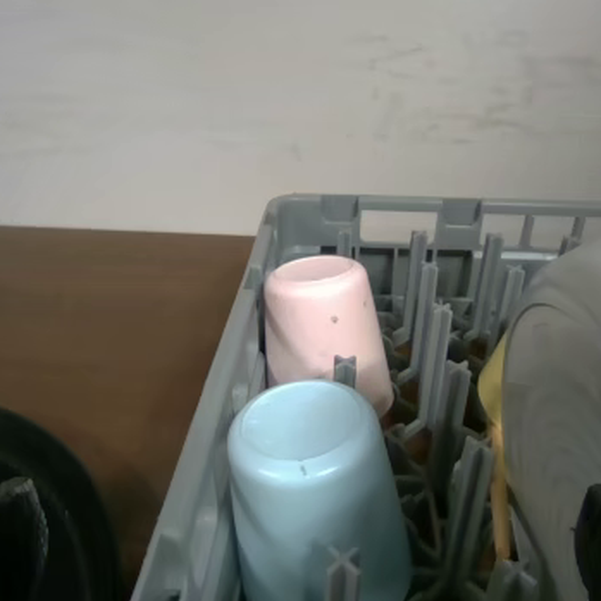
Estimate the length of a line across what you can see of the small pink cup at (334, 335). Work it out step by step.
Physical size: about 6.4 cm
Edges: (265, 340), (380, 333)
Size in the image = sqrt((380 - 265)^2 + (340 - 333)^2) = 115 px
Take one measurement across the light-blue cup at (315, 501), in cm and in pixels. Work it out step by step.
Physical size: about 6.0 cm
Edges: (235, 512), (395, 492)
Size in the image = sqrt((395 - 235)^2 + (512 - 492)^2) = 161 px
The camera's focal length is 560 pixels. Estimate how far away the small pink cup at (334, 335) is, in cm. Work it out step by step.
Depth = focal length * physical size / size in the image = 560 * 6.4 / 115 = 31.2 cm
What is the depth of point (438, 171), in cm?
57.6
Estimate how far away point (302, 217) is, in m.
0.440
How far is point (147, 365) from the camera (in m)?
0.420
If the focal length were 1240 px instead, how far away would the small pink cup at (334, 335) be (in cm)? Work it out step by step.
Depth = focal length * physical size / size in the image = 1240 * 6.4 / 115 = 69.0 cm
